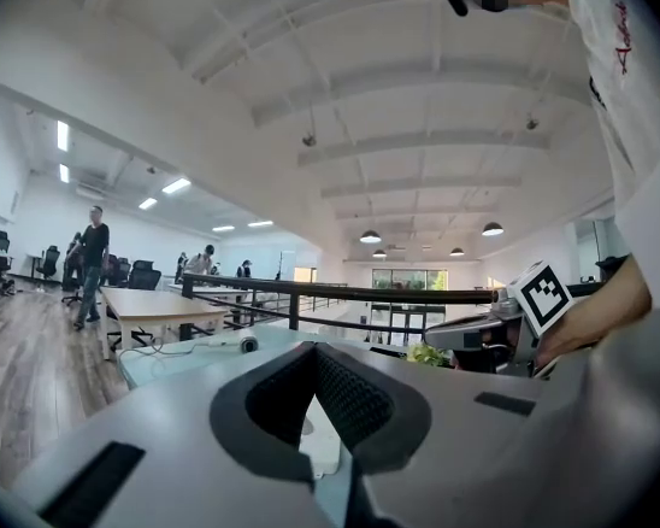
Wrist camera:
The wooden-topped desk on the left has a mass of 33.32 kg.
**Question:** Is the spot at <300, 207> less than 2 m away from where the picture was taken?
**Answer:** no

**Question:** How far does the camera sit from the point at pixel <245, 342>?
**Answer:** 0.6 m

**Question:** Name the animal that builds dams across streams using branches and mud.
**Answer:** The beaver

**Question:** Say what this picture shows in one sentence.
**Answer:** A wide-angle view past a gripper's dark-padded fingers shows a bright, open office with desks, chairs, a railing and several people.

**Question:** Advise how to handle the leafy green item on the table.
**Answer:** Gently, without crushing the leaves.

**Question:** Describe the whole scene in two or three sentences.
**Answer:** A gripper with dark textured pads is in the foreground, above a light-coloured table with a white object between its fingers. On the right, a person's arm is beside another device bearing a black-and-white square marker. Behind a dark railing is a large white room with a curved ceiling and hanging lamps, and people stand or walk among desks and office chairs on the left.

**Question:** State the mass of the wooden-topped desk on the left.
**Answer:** 33.32 kg

